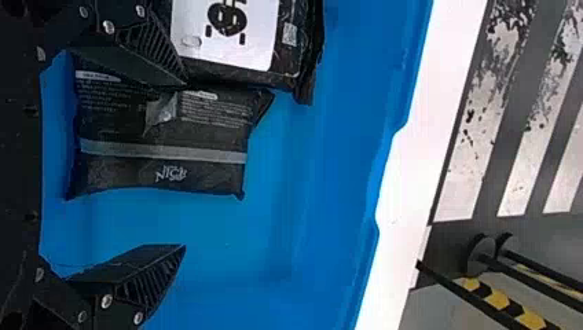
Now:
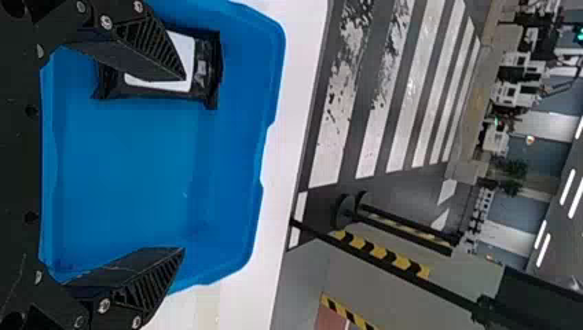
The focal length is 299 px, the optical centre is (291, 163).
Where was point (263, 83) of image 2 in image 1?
[389, 60]
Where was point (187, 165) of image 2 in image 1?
[267, 186]
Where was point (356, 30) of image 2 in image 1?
[510, 33]
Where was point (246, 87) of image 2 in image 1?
[361, 70]
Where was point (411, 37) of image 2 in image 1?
out of view
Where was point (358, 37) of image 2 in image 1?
[511, 41]
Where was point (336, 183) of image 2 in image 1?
[470, 219]
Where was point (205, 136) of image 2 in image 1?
[296, 146]
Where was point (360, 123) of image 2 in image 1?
[509, 147]
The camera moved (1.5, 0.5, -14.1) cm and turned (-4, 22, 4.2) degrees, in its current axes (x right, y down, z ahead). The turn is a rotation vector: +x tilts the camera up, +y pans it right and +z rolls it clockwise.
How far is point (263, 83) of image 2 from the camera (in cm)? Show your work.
Same point in image 1: (389, 60)
Lens distortion: small
With the camera's turn undone = (389, 60) rotated by (4, -22, -4.2) degrees = (264, 38)
Shift in y = 38 - 83 = -45 px
Pixels from centre = 38 - 163 = -125 px
Depth = (focal length * move down - pixels from centre * move ahead) / shift = (299 * 0.5 - (-125) * (-14.1)) / (-45) = (149.5 - 1762.5) / (-45) = -1613 / (-45) = 35.8 cm
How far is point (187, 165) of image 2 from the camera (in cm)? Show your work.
Same point in image 1: (267, 186)
Lens distortion: small
With the camera's turn undone = (267, 186) rotated by (4, -22, -4.2) degrees = (143, 173)
Shift in x = 143 - 187 = -44 px
Pixels from centre = 143 - 291 = -148 px
Depth = (focal length * move right - pixels from centre * move ahead) / shift = (299 * 1.5 - (-148) * (-14.1)) / (-44) = (448.5 - 2086.8) / (-44) = -1638.3 / (-44) = 37.2 cm
